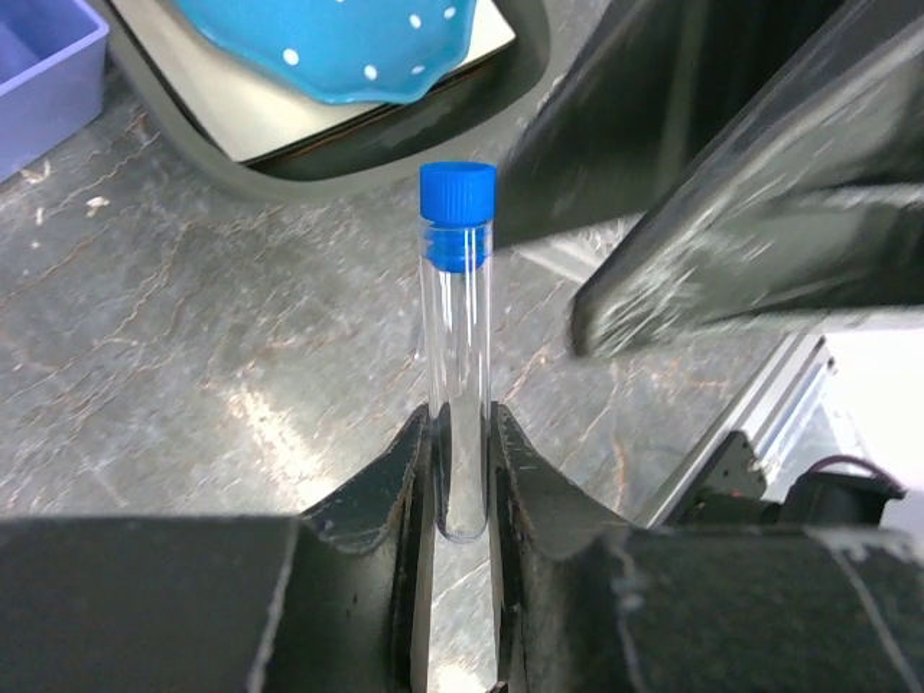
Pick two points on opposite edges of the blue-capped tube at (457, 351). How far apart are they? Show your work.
Actual span ≈ 1.2 cm
Opposite edges: (425, 351), (488, 351)
Span in pixels = 488 - 425 = 63 px
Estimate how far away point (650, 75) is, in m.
0.123
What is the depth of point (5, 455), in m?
0.233
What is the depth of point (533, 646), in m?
0.062
